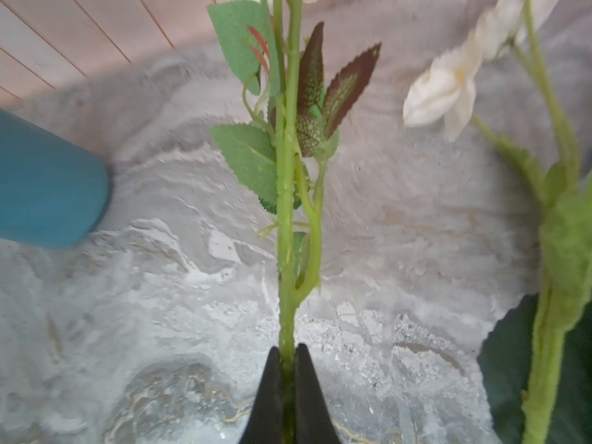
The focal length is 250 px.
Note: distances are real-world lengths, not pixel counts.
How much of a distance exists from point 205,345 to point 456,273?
0.185 metres

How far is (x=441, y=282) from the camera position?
0.544ft

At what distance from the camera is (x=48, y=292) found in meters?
0.237

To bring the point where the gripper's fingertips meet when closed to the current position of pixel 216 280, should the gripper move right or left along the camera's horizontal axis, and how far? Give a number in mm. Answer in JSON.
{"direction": "left", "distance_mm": 60}

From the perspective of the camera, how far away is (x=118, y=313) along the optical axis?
21.3cm

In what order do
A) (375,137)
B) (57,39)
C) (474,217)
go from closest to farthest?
(474,217) < (375,137) < (57,39)

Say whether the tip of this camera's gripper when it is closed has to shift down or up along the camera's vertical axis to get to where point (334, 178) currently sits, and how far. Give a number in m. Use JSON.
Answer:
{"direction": "up", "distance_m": 0.081}

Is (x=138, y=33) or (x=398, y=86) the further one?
(x=138, y=33)

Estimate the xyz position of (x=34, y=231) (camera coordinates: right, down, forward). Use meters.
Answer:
(-0.225, 0.008, 0.202)

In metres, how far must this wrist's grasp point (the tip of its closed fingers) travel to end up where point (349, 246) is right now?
0.104

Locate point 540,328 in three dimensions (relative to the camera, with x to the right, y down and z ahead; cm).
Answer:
(13.3, 5.4, 14.3)

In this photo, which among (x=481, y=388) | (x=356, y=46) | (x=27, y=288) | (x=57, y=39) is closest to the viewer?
(x=481, y=388)

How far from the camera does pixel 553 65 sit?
0.183 meters

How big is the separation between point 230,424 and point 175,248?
0.438ft

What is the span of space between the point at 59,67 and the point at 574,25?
0.549m

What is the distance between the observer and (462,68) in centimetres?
17.1

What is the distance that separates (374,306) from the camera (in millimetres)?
171

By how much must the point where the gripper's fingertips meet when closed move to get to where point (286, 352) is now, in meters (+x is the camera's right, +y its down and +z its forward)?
(0.002, -0.009, -0.014)

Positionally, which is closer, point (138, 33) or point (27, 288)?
point (27, 288)

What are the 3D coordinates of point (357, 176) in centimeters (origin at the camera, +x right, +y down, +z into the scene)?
(4.7, -3.4, 19.5)

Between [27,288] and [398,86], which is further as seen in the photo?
[27,288]

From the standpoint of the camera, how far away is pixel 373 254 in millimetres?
179

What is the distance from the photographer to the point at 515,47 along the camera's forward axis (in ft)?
0.580

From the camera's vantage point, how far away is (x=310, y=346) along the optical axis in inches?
6.83

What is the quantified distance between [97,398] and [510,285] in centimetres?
31.4

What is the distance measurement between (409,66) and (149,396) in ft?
1.063
